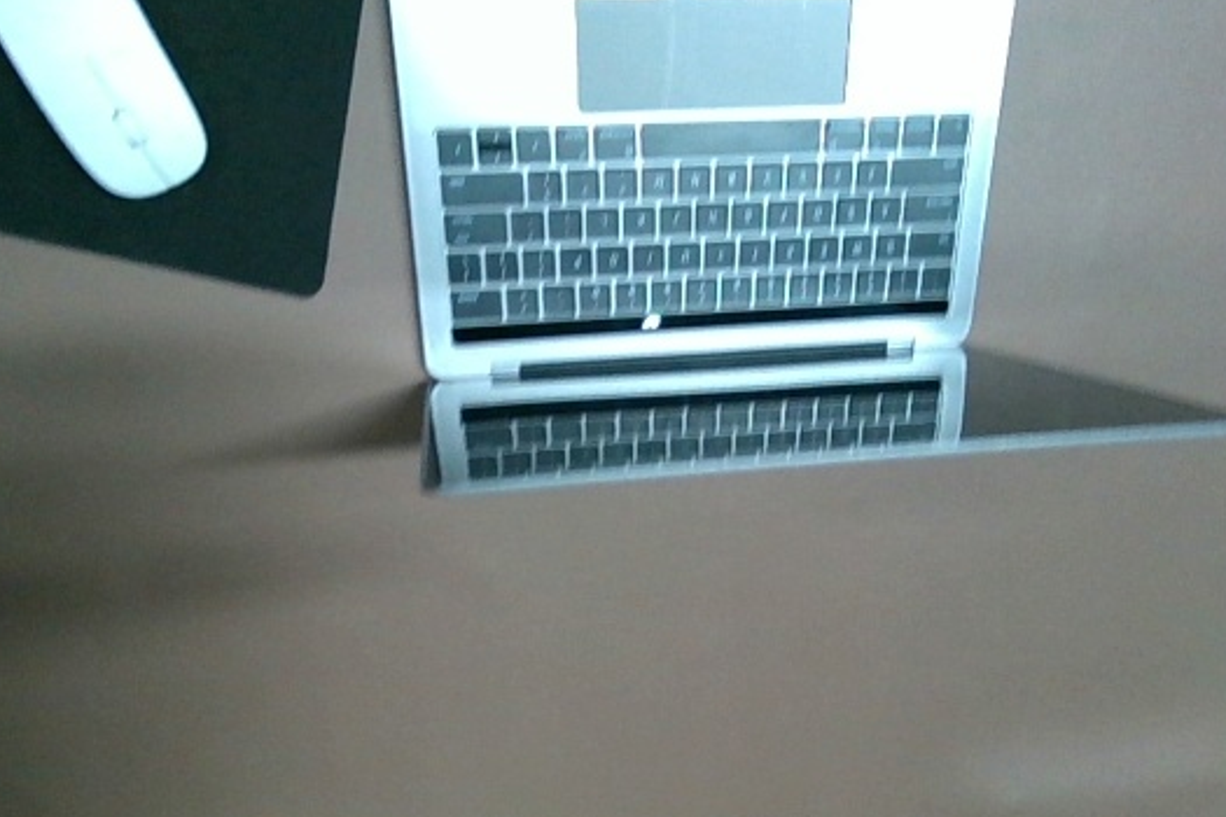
**Question:** Quick check: width of the keyboard at (624, 225)? Tell me briefly.
**Answer:** The estimated width of the keyboard at (624, 225) is 3.8 inches.

**Question:** closer to camera: the keyboard at (624, 225) or the white mouse? Use a full sentence.
**Answer:** Of the keyboard at (624, 225) and the white mouse, the lower depth value goes to the white mouse.

**Question:** Okay, and how long is the keyboard at (624, 225)? Tell me briefly.
**Answer:** The length of the keyboard at (624, 225) is about 10.6 inches.

